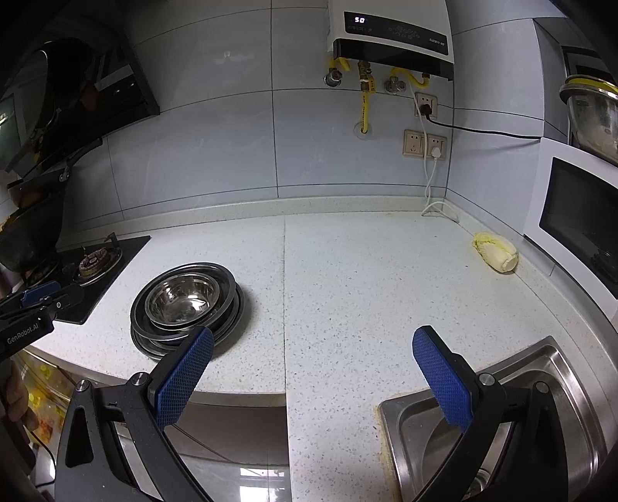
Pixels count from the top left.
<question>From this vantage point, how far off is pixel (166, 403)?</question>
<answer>2.4 inches</answer>
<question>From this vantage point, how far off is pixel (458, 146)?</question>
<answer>23.3 inches</answer>
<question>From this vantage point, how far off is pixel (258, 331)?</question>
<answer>12.8 inches</answer>
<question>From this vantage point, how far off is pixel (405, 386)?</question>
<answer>9.5 inches</answer>
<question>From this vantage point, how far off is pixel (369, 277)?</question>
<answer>17.0 inches</answer>
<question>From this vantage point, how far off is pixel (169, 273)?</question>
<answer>14.4 inches</answer>
